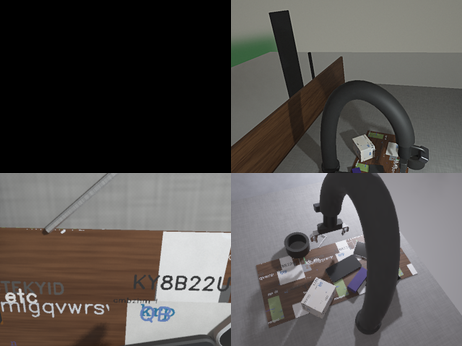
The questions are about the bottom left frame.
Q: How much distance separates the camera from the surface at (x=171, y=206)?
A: 16.2 centimetres
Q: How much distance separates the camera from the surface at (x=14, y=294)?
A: 18.3 centimetres
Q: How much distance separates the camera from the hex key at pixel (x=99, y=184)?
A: 14.8 centimetres
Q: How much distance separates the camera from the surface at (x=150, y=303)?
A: 18.8 centimetres
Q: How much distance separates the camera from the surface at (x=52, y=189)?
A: 15.5 centimetres
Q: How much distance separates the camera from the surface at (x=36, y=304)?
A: 18.7 centimetres
